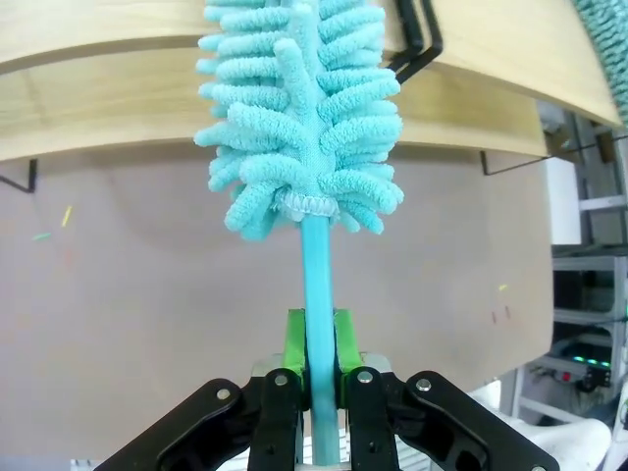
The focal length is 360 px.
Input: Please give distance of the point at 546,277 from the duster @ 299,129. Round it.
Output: 0.82 metres
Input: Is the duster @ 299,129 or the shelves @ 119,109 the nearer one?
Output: The duster
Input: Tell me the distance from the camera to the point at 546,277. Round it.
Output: 0.71 metres
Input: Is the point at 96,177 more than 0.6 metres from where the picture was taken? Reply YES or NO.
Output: NO
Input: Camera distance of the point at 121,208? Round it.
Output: 0.45 metres
